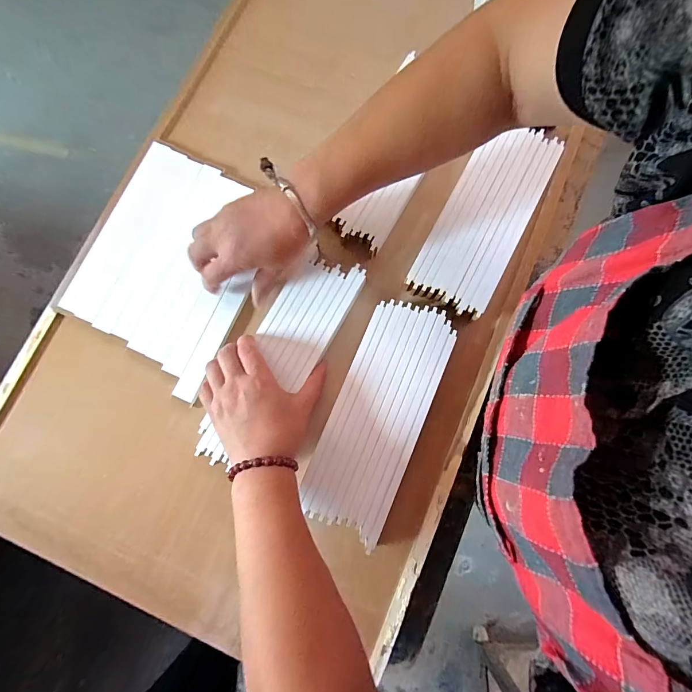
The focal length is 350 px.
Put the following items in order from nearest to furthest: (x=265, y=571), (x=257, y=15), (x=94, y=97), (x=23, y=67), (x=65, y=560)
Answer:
(x=265, y=571) → (x=65, y=560) → (x=257, y=15) → (x=94, y=97) → (x=23, y=67)

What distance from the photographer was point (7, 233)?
1412mm

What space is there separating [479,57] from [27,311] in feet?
5.394

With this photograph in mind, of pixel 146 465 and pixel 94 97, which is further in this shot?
pixel 94 97

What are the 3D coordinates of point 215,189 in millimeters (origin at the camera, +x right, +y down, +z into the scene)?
(-156, -189, 426)

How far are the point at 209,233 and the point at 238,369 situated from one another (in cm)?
13.6

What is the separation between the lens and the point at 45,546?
1.249ft

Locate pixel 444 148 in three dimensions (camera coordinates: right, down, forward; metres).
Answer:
(0.084, -0.167, 0.300)

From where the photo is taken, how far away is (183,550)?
1.242 feet

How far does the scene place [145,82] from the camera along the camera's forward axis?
152.5cm

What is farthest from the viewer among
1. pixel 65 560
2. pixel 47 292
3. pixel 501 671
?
pixel 47 292

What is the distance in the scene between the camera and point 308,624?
25.0 cm

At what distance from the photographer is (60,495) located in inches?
15.43

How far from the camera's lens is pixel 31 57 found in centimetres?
161.5

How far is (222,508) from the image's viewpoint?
1.309ft

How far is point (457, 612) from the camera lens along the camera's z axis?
1.144 m

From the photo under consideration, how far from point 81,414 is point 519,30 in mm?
541

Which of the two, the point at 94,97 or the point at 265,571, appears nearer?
the point at 265,571

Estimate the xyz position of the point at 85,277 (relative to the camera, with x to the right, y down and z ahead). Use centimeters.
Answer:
(-30.0, -7.9, 40.7)

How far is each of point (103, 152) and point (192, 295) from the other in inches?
59.81

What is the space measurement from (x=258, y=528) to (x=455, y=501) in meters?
0.272

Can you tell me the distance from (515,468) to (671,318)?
0.342 ft

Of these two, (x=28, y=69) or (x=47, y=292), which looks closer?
(x=47, y=292)
